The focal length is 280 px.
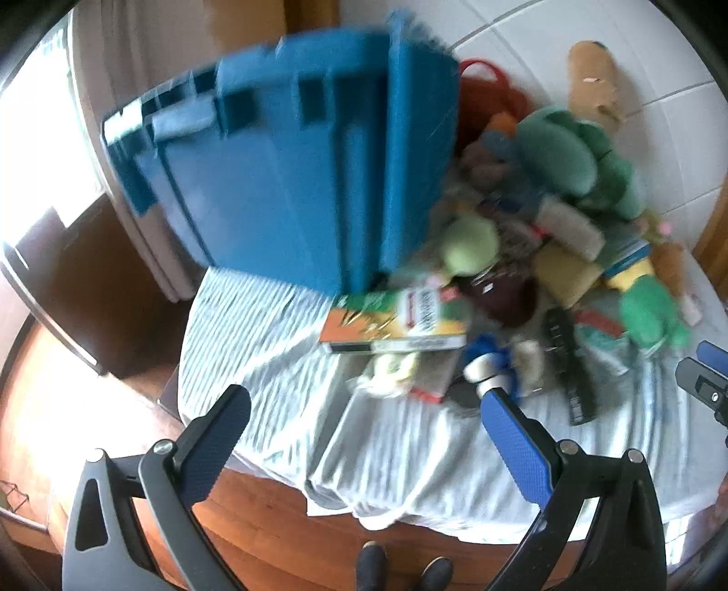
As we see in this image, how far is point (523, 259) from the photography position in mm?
300

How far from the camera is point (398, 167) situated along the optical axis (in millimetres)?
160

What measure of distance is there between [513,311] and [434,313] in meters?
0.100

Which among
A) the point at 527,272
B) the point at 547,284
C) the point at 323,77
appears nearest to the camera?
the point at 323,77

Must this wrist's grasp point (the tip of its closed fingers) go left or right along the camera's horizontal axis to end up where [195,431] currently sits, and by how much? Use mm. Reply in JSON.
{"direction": "left", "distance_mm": 54}

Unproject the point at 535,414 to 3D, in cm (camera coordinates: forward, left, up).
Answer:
(24.3, -18.7, -11.7)

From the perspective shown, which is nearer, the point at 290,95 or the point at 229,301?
the point at 290,95

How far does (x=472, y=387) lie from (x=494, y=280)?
12.1cm

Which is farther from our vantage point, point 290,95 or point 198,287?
point 198,287

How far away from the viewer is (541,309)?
32.9cm

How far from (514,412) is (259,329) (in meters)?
0.307

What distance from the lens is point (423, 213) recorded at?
10.45 inches

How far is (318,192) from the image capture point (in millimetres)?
217

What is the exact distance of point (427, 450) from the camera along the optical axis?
0.772 feet

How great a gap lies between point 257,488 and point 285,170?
3.691 feet

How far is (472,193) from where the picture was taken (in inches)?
19.13

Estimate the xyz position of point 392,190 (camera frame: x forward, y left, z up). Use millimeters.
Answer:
(175, -20, 77)

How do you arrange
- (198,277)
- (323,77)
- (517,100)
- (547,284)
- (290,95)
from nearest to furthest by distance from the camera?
1. (323,77)
2. (290,95)
3. (547,284)
4. (517,100)
5. (198,277)

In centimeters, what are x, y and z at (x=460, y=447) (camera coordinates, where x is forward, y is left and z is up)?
(23.4, -9.5, -13.6)

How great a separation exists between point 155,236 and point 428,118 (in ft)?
4.472

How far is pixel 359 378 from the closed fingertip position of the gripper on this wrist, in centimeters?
15.4

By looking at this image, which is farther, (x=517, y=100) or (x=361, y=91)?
(x=517, y=100)

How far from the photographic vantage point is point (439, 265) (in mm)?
322

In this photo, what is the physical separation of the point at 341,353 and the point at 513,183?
0.390 metres

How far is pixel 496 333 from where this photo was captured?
1.021ft

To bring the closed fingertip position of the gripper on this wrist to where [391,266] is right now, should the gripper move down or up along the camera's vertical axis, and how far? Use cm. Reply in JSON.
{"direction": "up", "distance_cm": 6.8}

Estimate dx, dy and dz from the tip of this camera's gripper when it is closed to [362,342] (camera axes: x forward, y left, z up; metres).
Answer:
(0.132, -0.001, 0.000)
